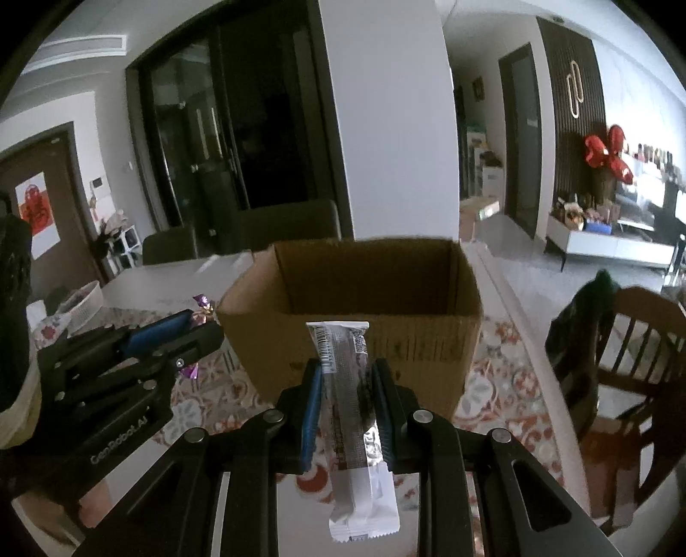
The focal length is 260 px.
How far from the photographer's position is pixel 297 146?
54.91 inches

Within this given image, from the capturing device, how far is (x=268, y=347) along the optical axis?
230 mm

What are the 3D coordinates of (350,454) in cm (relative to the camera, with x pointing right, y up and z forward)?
(0.1, -6.3, 9.0)

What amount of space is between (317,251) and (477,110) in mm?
4337

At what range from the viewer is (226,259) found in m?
0.739

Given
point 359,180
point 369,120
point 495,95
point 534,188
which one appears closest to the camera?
point 369,120

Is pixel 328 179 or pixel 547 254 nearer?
pixel 328 179

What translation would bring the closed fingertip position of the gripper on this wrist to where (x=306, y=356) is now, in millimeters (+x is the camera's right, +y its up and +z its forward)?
(-37, -17, 95)

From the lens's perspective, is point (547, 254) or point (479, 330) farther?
point (547, 254)

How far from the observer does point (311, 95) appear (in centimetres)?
115.8

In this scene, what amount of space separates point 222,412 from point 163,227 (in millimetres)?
2017

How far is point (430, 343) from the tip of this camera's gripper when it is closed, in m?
0.084

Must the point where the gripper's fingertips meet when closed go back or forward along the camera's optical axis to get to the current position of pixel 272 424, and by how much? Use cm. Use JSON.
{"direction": "back", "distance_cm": 6.0}

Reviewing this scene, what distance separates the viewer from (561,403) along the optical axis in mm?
224

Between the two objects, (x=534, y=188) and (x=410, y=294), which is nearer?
(x=410, y=294)

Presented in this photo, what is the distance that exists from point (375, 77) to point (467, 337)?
1333 mm

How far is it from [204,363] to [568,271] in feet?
8.208

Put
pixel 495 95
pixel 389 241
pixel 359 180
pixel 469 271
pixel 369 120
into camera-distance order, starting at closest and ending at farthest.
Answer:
pixel 469 271, pixel 389 241, pixel 369 120, pixel 359 180, pixel 495 95

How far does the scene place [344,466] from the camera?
0.290ft

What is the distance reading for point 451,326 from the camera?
175 millimetres

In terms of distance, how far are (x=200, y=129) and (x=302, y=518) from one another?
6.425 ft

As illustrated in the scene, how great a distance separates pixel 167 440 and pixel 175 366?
0.276 meters

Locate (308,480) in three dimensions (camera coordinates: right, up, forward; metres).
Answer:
(-0.039, -0.188, 0.218)

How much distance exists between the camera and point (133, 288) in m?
0.702

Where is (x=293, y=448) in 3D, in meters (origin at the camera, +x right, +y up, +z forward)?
(-0.015, -0.043, 0.064)

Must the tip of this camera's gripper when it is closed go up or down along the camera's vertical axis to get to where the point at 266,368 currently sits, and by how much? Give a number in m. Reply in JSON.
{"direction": "down", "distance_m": 0.039}

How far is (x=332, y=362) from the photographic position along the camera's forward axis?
0.371 feet
